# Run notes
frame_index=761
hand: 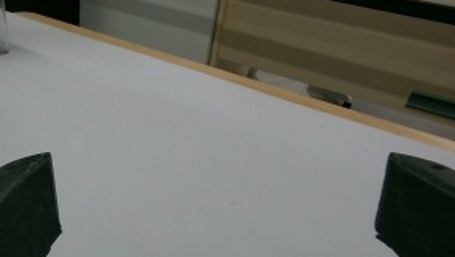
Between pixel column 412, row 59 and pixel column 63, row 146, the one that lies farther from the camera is pixel column 412, row 59.
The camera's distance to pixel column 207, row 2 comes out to 58 inches.
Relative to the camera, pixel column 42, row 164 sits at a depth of 3 inches.
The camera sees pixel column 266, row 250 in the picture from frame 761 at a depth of 8 inches.
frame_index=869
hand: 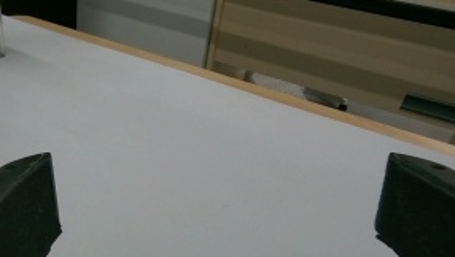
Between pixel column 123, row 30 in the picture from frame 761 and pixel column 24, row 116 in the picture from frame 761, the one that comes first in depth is pixel column 24, row 116 in the picture from frame 761.
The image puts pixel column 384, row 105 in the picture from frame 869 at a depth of 55 inches.
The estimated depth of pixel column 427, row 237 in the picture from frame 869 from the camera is 3 inches.
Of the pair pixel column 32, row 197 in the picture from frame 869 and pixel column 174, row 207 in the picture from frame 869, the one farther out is pixel column 174, row 207 in the picture from frame 869.
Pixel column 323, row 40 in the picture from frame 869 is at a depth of 55 inches.
